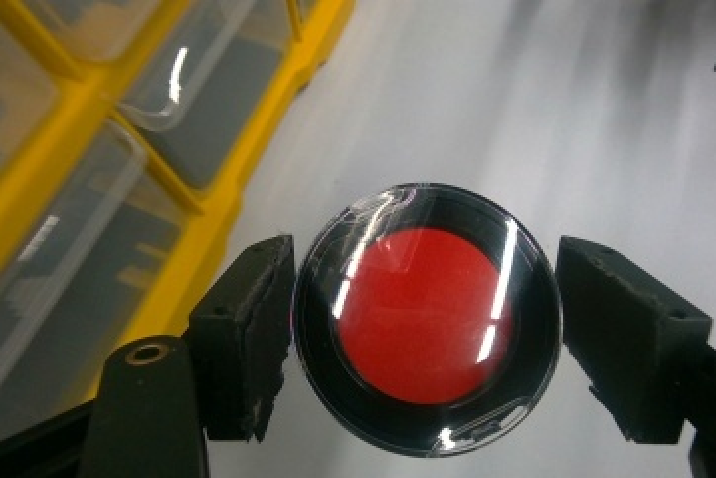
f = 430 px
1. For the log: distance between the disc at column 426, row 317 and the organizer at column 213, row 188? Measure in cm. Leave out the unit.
17.5
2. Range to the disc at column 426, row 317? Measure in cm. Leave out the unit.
8.3
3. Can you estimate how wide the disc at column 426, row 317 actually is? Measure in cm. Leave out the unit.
5.1
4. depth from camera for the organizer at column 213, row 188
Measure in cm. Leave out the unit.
22.2
